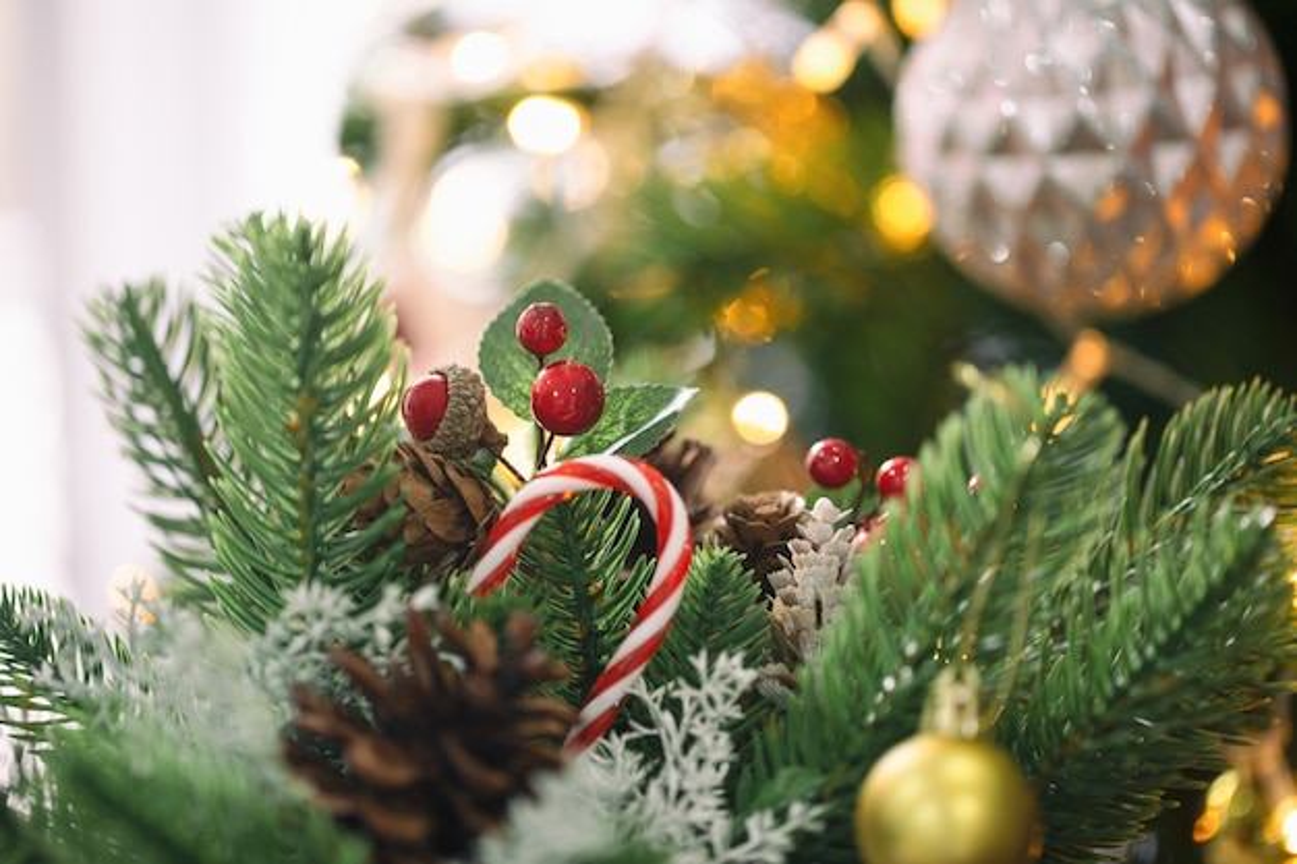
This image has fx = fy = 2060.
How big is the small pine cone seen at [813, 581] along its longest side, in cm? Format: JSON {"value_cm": 4.5}
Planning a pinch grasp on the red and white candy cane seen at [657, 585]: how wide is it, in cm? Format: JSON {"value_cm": 5.9}
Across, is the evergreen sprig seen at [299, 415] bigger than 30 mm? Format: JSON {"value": true}
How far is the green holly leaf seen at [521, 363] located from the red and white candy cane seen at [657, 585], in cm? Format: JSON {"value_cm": 9.1}
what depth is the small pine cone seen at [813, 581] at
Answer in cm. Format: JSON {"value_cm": 55.7}
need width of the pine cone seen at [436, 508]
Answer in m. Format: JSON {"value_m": 0.038}
